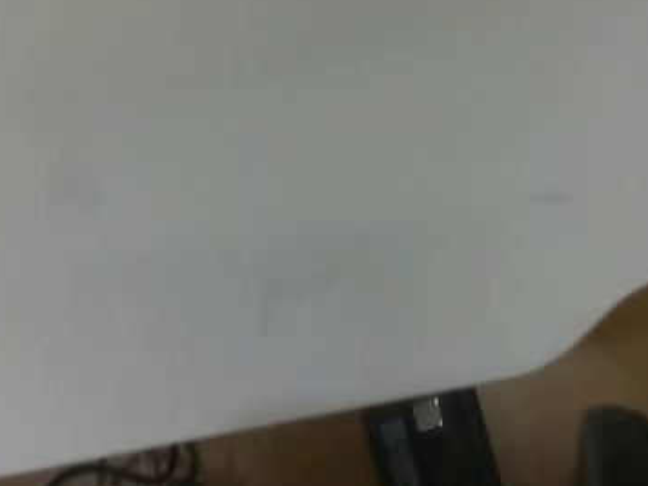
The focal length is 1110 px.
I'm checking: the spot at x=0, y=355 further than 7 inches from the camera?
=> yes
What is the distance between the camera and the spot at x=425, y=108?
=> 15.8 inches
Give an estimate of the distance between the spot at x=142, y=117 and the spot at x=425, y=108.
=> 4.0 inches
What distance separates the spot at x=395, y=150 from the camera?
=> 15.7 inches
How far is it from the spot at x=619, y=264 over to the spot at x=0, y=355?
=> 8.7 inches
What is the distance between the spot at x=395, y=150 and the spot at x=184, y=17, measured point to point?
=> 3.6 inches
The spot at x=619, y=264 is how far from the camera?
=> 15.3 inches
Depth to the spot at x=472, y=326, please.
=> 15.3 inches
